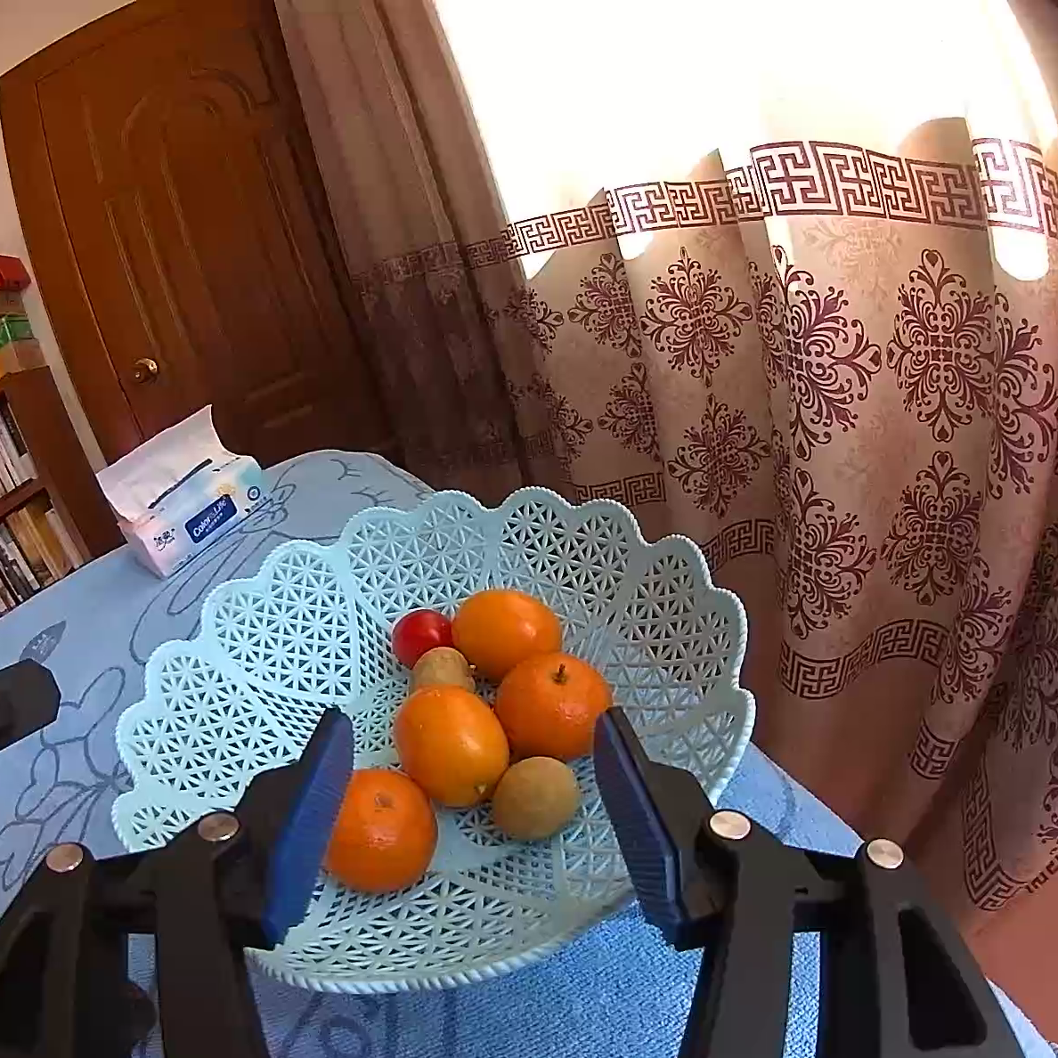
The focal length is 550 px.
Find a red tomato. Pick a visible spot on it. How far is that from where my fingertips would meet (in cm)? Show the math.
Where the fingertips would meet: pixel (473, 734), depth ≈ 12.9 cm
Red tomato: pixel (422, 629), depth ≈ 22.9 cm
Ahead = object depth − fingertip depth = 22.9 − 12.9 = 10.0 cm
Right of the fingertips ≈ -2.0 cm
Down from the fingertips ≈ -1.7 cm
Straight-line distance = √(ahead² + right² + down²) = √(10.0² + (-2.0)² + (-1.7)²) = 10.3 cm
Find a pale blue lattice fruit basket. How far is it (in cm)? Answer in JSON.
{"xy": [288, 640], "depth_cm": 24.1}
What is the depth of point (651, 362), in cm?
50.7
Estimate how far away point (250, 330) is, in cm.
120.7
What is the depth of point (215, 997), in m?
0.044
